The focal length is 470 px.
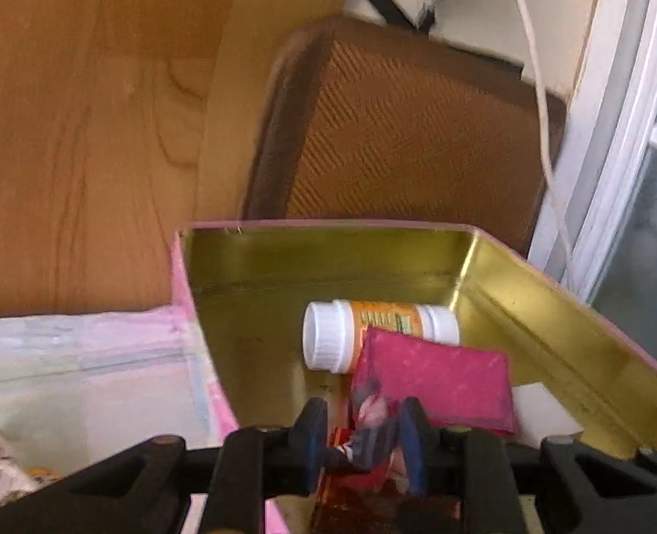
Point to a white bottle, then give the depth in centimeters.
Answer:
[366, 331], 29.3 centimeters

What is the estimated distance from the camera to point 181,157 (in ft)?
1.119

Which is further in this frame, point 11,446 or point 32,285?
point 32,285

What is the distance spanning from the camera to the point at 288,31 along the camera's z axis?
0.321m

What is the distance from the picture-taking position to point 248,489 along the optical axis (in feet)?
0.244

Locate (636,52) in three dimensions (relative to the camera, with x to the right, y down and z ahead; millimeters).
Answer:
(346, -256, 411)

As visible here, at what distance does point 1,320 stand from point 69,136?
14.9cm

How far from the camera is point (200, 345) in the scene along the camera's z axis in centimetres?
22.9

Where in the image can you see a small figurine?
[369,434]

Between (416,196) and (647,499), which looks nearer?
(647,499)

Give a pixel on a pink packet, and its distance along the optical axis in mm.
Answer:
[435,385], 265 mm

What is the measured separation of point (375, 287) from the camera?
44.6 cm

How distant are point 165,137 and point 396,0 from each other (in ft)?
0.724

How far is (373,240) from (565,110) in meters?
0.288

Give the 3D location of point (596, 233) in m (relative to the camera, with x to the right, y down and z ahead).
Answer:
(0.314, -0.045, 0.488)

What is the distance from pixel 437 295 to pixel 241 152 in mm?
247

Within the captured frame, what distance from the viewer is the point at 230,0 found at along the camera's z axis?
0.289 meters

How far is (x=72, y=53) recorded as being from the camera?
0.851 feet

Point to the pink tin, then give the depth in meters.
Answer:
[591, 323], 0.348 meters

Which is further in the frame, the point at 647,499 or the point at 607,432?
the point at 607,432

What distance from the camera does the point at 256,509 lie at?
0.225 feet
